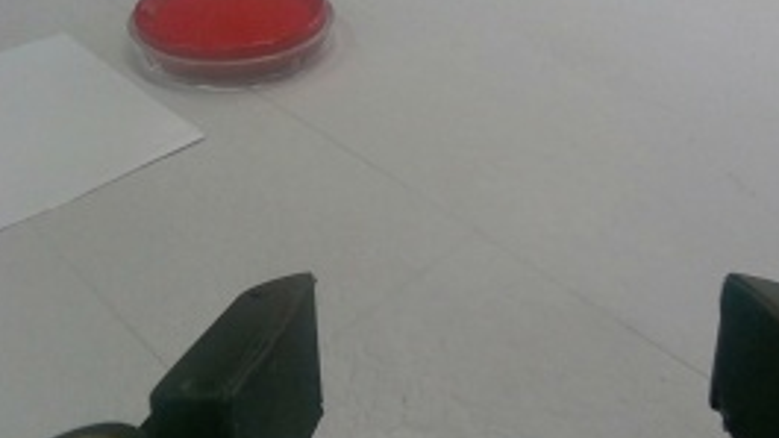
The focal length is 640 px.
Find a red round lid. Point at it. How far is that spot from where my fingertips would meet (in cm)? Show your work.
Where the fingertips would meet: at (511, 318), depth ~ 11.2 cm
Red round lid: at (230, 13), depth ~ 25.9 cm
Forward = object depth - fingertip depth = 25.9 - 11.2 = 14.7 cm
Right of the fingertips ~ -10.2 cm
Down from the fingertips ~ -11.6 cm
Total distance = sqrt(forward**2 + right**2 + down**2) = sqrt(14.7**2 + (-10.2)**2 + (-11.6)**2) = 21.3 cm
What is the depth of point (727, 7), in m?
0.320
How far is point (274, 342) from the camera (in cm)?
8.0
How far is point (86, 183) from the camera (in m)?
0.201
